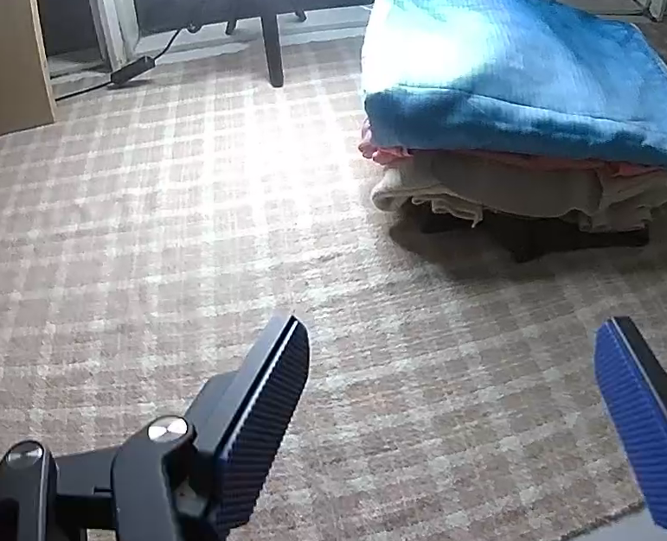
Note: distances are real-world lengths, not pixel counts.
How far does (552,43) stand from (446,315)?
0.27m

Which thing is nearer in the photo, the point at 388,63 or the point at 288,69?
the point at 388,63

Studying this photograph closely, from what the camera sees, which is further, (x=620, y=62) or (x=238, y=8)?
(x=238, y=8)

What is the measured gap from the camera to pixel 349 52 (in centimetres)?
67.6

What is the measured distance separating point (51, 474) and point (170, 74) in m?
0.68

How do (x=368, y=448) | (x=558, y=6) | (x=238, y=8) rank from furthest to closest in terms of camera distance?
(x=238, y=8)
(x=558, y=6)
(x=368, y=448)

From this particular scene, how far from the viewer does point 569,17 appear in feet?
1.61

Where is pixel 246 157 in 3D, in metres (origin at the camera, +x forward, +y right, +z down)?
(0.538, -0.091, -0.113)

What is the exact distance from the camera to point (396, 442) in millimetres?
333

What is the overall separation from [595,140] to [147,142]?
1.529ft

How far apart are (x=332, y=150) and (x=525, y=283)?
24.0 centimetres

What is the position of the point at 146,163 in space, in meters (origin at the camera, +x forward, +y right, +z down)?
(0.545, -0.206, -0.107)

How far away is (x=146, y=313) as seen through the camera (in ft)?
1.37

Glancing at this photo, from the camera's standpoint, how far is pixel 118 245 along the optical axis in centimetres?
46.8

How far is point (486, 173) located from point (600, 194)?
0.339ft

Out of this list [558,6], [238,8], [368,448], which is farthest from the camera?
[238,8]

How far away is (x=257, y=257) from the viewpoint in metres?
0.45

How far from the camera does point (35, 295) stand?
0.43 m

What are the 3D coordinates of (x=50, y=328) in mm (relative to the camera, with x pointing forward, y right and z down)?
(410, -245, 58)

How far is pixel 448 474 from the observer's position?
315 millimetres

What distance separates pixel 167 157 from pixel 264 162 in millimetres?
112

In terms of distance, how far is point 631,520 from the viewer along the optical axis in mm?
272

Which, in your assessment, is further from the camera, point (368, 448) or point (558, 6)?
point (558, 6)
